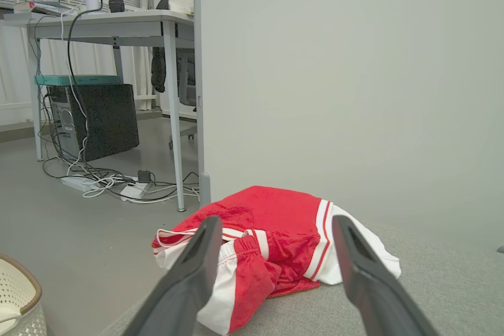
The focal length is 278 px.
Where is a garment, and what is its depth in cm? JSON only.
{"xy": [272, 248], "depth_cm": 28.4}
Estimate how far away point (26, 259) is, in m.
0.874
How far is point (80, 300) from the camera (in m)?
0.743
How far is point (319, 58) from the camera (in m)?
0.715
